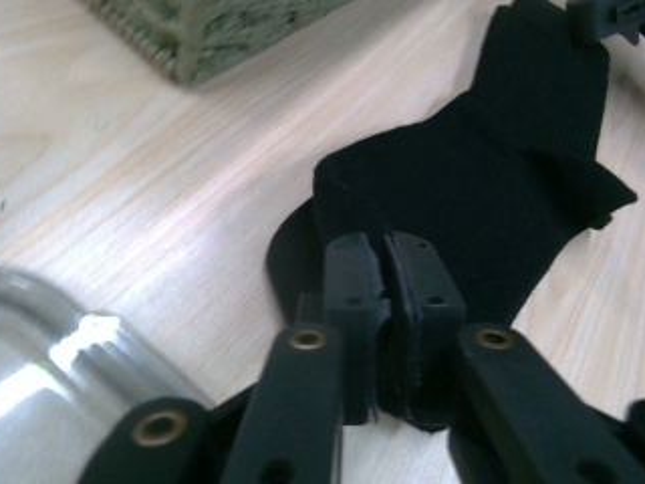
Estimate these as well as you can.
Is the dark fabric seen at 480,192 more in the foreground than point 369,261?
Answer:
No
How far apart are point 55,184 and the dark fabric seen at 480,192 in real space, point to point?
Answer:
15.2 cm
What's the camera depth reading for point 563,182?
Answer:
20.0 cm
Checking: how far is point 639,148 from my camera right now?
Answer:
27.3 cm
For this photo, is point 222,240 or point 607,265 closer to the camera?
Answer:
Point 222,240
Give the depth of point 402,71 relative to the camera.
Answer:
20.4 cm
